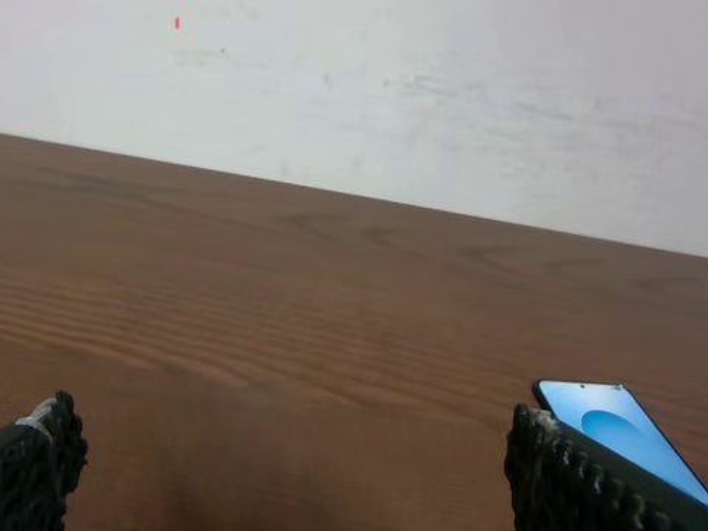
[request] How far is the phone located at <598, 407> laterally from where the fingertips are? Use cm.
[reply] right 21.2 centimetres
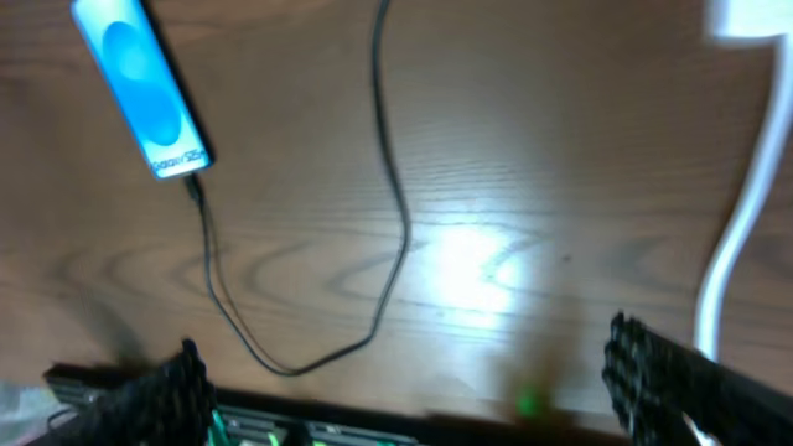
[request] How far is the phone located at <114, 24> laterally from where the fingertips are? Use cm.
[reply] left 22.3 centimetres
